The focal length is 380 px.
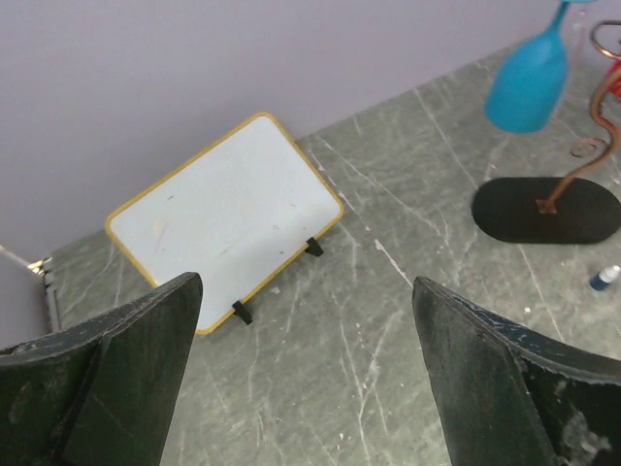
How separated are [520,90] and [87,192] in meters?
0.65

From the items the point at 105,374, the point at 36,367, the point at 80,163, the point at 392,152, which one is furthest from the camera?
the point at 392,152

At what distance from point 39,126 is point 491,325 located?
1.996 feet

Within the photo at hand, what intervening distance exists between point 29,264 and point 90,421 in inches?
29.13

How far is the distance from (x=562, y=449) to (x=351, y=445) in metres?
0.46

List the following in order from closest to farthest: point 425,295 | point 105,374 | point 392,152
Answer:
point 105,374, point 425,295, point 392,152

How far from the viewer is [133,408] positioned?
95 mm

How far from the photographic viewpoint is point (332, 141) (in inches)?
29.21

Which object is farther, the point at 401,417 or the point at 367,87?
the point at 367,87

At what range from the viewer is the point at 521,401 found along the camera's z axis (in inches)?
2.93

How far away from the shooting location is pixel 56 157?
55.2 cm

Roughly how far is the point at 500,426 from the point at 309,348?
0.47 metres

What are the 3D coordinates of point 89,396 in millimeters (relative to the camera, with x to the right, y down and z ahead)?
(-45, 33, 77)

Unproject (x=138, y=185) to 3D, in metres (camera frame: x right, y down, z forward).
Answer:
(-0.297, -0.086, 0.657)

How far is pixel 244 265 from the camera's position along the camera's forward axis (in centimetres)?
55.8

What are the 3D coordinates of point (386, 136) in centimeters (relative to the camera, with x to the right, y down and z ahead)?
(14.9, -19.2, 73.6)

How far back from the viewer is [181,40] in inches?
20.19

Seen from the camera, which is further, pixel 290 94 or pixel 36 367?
pixel 290 94

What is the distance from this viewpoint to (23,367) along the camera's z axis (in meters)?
0.06

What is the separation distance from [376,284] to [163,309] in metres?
0.48

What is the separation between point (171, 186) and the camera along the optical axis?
0.54 m

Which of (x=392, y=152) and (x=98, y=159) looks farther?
(x=392, y=152)

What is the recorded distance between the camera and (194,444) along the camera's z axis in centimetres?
48.2
